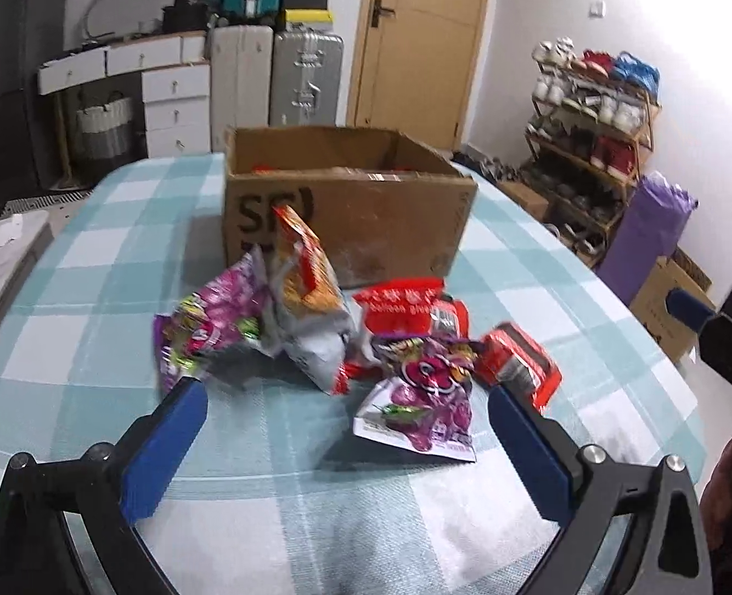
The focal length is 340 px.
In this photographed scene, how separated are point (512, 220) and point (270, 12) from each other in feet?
6.29

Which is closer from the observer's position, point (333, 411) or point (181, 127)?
point (333, 411)

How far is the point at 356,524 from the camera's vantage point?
0.639 feet

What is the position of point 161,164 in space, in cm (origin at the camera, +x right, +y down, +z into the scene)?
(-44.3, -28.7, 60.0)

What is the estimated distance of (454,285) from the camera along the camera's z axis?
41.0cm

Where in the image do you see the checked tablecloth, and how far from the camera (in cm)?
(302, 515), 19.5 cm

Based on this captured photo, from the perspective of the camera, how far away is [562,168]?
1.96 meters

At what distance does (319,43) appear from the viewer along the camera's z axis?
156.4cm

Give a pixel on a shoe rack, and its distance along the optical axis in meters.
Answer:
(593, 120), 1.487 meters

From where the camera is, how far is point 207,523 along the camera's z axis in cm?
17.3

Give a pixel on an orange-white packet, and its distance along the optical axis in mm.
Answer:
[308, 290], 208 mm

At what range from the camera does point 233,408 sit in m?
0.24

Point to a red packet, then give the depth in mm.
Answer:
(406,307), 277 mm

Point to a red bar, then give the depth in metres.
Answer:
(519, 359), 0.277 metres

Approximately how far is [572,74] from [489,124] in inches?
47.91

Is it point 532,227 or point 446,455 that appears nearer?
point 446,455

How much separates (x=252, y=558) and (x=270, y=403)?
4.85 inches

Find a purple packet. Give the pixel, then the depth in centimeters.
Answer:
(423, 405), 21.5 centimeters

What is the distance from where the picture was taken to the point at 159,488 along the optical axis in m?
0.06

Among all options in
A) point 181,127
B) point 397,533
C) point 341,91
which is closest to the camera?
point 397,533

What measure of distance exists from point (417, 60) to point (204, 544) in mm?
3088

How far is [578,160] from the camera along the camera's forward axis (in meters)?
1.70

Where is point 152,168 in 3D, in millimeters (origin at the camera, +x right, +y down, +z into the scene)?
(-452, -275, 582)
